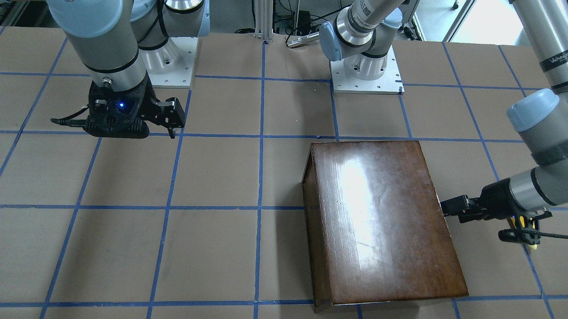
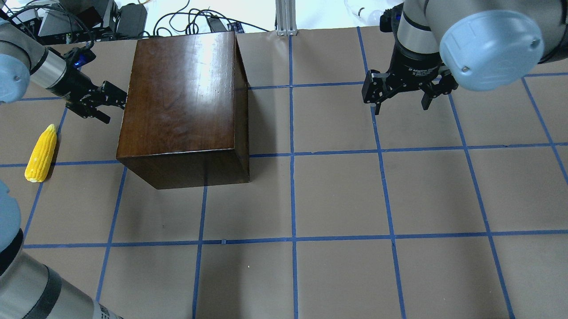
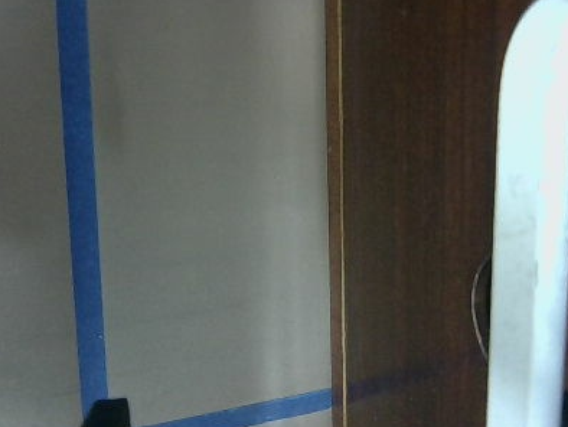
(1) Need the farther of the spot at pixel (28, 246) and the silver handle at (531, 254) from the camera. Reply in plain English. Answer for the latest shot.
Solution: The more distant is the spot at pixel (28, 246).
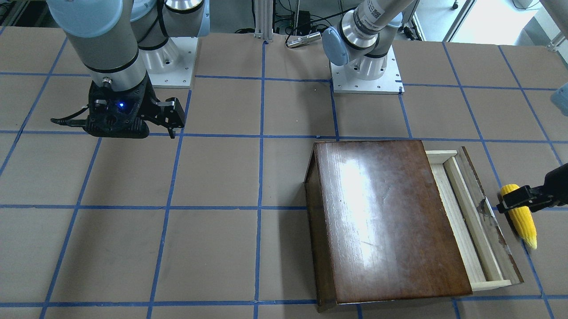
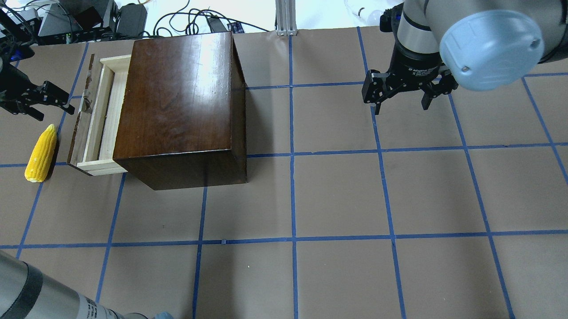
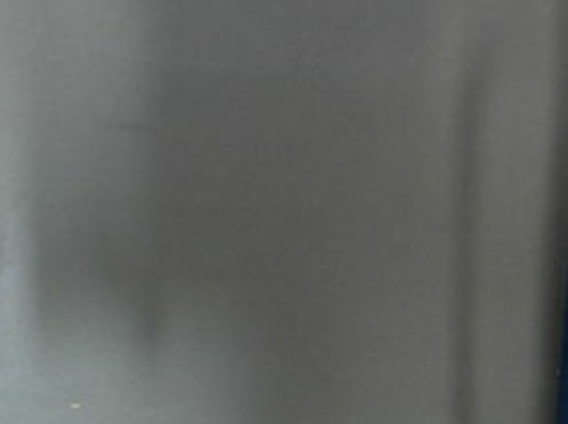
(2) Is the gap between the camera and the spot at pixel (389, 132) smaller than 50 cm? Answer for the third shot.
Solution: yes
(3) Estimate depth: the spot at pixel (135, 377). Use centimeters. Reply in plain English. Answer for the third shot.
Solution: About 26.6 cm from the camera.
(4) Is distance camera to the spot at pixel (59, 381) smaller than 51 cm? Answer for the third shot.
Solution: yes
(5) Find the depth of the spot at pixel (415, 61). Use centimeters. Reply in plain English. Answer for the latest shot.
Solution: That's 28.9 cm.
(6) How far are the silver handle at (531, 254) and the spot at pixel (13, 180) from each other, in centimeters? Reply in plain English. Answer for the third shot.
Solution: Roughly 17.8 cm.
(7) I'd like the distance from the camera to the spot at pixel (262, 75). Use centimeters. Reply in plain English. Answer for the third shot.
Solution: 25.6 cm.
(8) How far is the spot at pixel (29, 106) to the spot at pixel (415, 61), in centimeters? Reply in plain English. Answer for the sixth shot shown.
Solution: Somewhere around 11.6 cm.
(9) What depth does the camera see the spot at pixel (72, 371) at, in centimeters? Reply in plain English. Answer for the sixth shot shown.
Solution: 27.7 cm, roughly.
